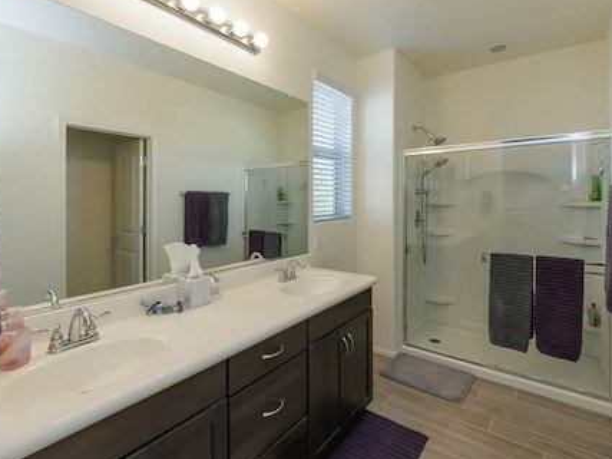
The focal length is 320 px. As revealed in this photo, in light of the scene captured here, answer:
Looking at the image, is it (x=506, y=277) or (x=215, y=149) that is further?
(x=506, y=277)

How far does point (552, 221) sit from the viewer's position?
2416 millimetres

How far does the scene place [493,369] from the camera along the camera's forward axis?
2389mm

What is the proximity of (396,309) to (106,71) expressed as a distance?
8.12ft

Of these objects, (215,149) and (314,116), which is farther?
(314,116)

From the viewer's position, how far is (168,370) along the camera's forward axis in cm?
95

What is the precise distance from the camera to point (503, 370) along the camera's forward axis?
7.76ft

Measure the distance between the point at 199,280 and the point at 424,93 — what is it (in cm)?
287

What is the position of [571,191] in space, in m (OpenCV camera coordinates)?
(2.04, -0.30, 2.33)

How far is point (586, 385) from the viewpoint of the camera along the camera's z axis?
215 centimetres

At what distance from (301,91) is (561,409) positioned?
2.65m

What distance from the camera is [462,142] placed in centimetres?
303

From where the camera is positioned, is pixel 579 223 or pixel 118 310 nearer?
pixel 118 310

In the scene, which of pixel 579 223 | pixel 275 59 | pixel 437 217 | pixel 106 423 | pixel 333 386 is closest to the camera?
pixel 106 423

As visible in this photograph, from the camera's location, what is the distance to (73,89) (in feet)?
3.97

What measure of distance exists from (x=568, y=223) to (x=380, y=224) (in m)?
1.44

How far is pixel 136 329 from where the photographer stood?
1275 millimetres

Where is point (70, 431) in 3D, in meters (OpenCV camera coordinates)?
(-0.51, 0.43, 0.78)

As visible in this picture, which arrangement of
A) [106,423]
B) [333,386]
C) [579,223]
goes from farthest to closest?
[579,223], [333,386], [106,423]

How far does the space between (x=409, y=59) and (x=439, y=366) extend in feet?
8.47

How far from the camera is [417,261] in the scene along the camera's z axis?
2939 mm

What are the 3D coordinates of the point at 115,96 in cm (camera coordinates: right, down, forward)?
(-77, -55, 131)

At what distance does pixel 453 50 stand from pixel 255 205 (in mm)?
2150
